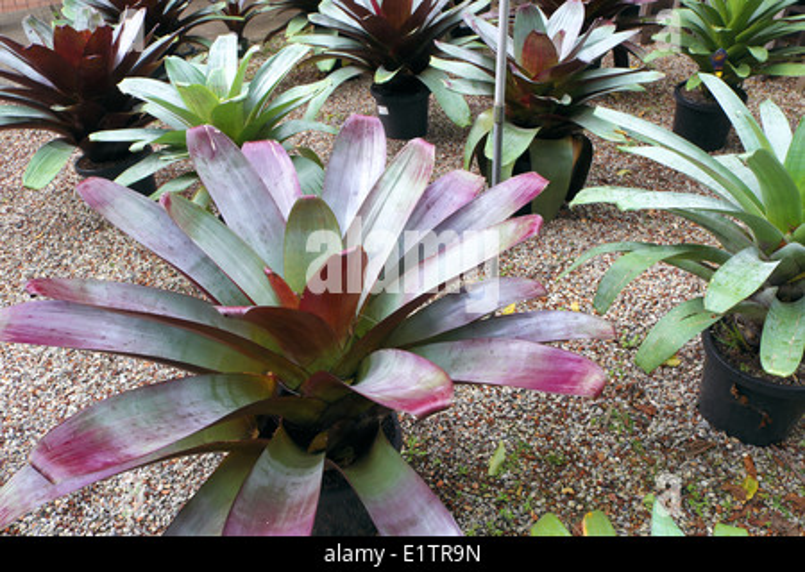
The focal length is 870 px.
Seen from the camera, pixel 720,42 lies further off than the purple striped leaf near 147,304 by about 1.70 meters.
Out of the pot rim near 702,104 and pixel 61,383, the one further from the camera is the pot rim near 702,104.
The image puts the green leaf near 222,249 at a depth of 1.57 meters.
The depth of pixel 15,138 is 4.04 meters.
